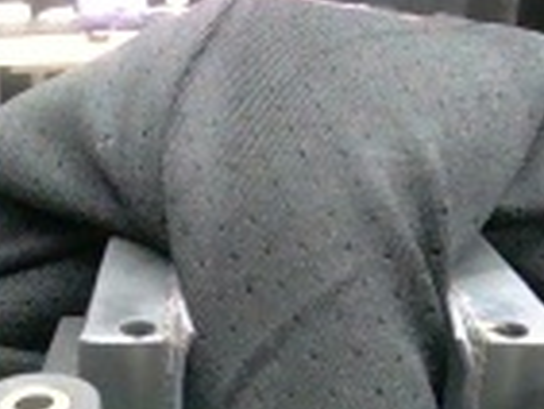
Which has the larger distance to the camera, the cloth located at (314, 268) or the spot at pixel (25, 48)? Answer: Probably the spot at pixel (25, 48).
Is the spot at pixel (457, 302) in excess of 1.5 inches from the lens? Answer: yes
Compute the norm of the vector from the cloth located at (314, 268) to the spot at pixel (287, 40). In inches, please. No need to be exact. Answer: approx 1 inch
